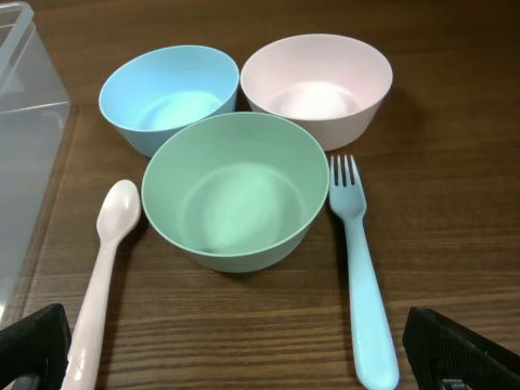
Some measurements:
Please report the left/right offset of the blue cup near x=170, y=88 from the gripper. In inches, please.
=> left: 3
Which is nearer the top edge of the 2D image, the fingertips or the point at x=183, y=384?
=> the fingertips
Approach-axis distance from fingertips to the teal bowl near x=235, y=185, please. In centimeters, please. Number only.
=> 18
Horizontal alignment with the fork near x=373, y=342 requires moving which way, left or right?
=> right
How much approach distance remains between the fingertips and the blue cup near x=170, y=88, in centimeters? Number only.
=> 29
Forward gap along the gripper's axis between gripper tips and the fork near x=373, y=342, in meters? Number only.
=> 0.07
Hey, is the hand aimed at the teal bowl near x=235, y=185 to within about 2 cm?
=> no
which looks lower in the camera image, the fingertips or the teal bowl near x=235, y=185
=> the fingertips
